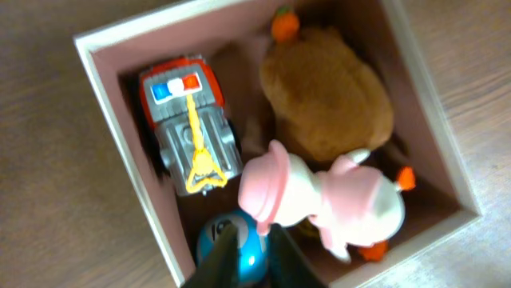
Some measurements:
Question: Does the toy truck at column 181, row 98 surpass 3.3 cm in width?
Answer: yes

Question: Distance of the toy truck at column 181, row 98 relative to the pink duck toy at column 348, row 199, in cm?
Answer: Estimated: 12.2 cm.

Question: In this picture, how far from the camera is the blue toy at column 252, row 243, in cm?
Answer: The camera is 18.0 cm from the blue toy at column 252, row 243.

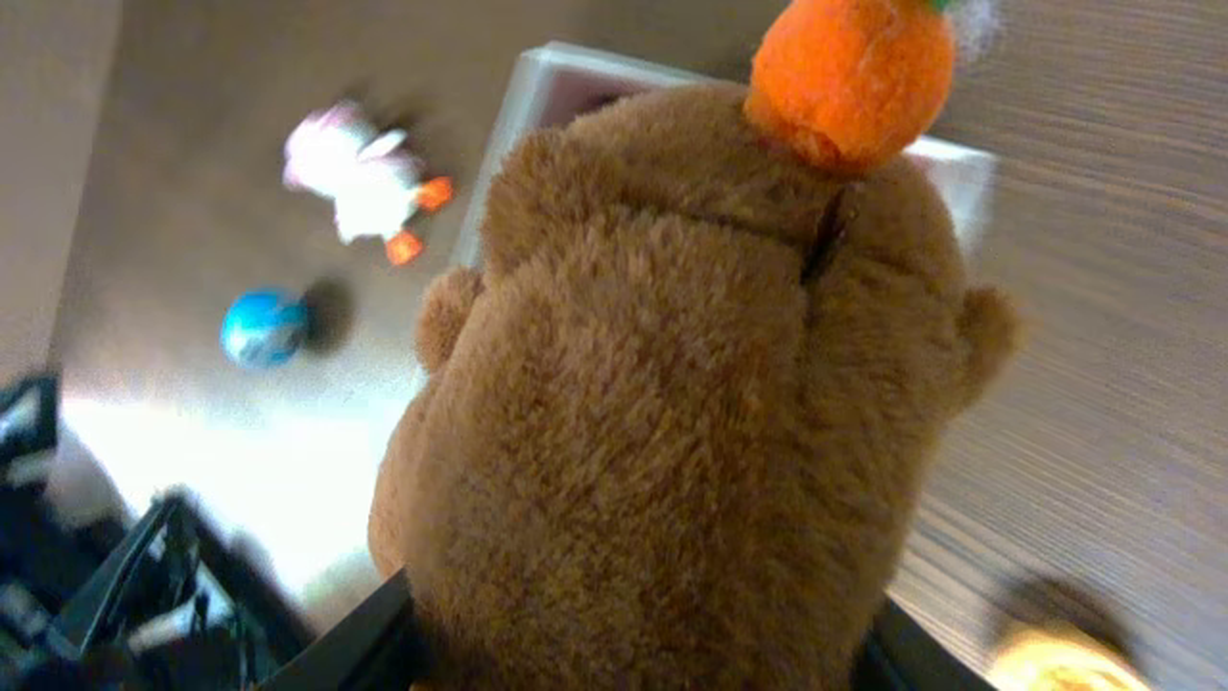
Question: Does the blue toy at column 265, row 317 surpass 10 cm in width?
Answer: no

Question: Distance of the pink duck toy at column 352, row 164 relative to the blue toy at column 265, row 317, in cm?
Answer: Estimated: 13.7 cm.

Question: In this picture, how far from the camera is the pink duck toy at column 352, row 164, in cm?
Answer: The camera is 44.0 cm from the pink duck toy at column 352, row 164.

